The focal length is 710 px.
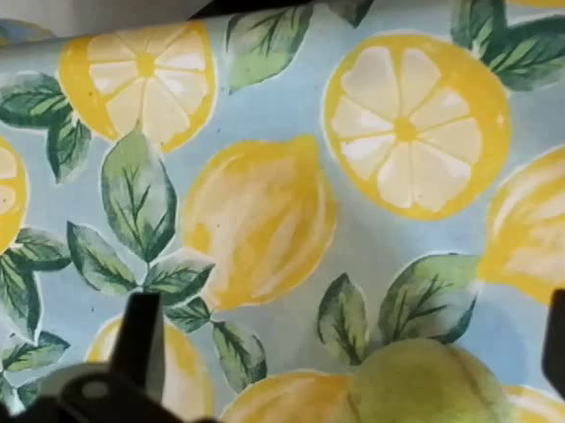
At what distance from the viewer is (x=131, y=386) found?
4.44 inches

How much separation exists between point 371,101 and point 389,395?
0.395 ft

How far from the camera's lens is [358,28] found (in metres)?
0.302

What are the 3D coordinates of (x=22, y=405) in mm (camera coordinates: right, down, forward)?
(-135, 101, 360)

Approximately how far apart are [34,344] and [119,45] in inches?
6.18

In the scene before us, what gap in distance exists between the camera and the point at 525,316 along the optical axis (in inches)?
12.13

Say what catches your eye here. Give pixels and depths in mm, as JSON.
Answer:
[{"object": "ball", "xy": [426, 409], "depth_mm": 258}]

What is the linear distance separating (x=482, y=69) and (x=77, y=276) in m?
0.208

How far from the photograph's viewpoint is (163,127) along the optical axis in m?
0.324

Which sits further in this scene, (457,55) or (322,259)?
(322,259)

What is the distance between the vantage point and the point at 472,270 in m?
0.308

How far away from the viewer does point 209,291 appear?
33.1 cm

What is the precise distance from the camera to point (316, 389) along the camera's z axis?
0.329 metres

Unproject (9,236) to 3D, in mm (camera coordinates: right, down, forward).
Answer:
(-137, 13, 350)

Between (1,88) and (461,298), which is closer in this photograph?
(461,298)

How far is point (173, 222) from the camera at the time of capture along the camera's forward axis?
330 mm

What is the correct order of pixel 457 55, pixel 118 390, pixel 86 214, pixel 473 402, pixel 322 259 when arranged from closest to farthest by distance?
pixel 118 390, pixel 473 402, pixel 457 55, pixel 322 259, pixel 86 214

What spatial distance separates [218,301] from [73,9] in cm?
91.8
